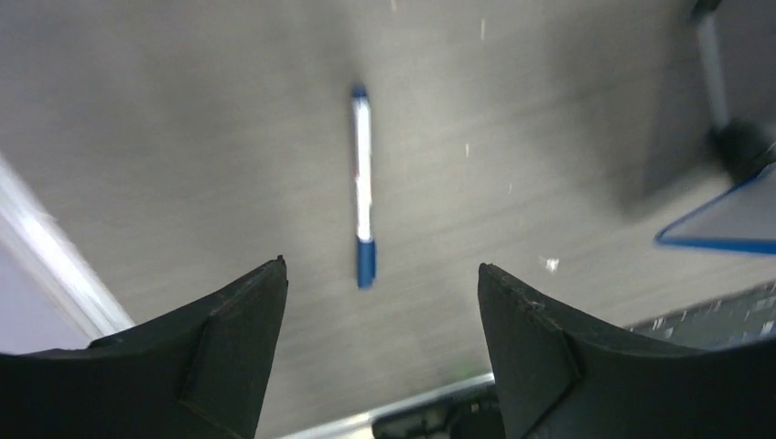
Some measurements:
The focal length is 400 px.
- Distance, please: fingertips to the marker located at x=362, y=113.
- 0.129 m
